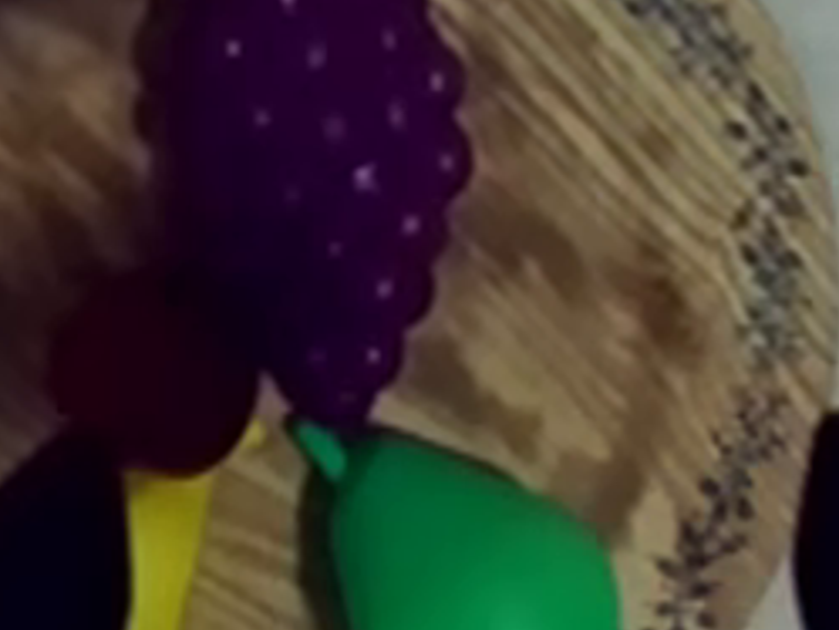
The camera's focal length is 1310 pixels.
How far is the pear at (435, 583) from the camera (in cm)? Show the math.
True size: about 6.6 cm
Edge pixels: (338, 605), (601, 546)
Apparent size = sqrt((601 - 338)^2 + (605 - 546)^2) = 270 px
Distance from the camera = focal length * true size / apparent size = 1310 * 6.6 / 270 = 32.0 cm
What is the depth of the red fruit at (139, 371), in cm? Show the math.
True size: about 4.8 cm
Edge pixels: (71, 313), (228, 446)
Apparent size = sqrt((228 - 71)^2 + (446 - 313)^2) = 206 px
Distance from the camera = focal length * true size / apparent size = 1310 * 4.8 / 206 = 30.5 cm
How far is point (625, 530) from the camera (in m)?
0.356
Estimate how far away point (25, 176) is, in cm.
31.8
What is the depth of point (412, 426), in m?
0.346
